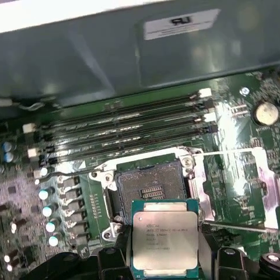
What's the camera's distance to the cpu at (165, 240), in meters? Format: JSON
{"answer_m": 0.151}
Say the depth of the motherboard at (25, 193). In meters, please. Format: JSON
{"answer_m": 0.209}
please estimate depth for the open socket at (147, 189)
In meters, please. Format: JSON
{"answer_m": 0.204}
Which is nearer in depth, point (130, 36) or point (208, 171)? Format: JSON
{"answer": "point (130, 36)"}
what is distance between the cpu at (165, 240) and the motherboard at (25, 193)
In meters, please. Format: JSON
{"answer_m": 0.134}
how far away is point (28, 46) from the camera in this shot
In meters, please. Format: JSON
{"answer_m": 0.093}
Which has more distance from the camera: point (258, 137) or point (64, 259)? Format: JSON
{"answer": "point (258, 137)"}
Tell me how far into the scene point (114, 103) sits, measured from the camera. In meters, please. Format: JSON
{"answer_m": 0.206}
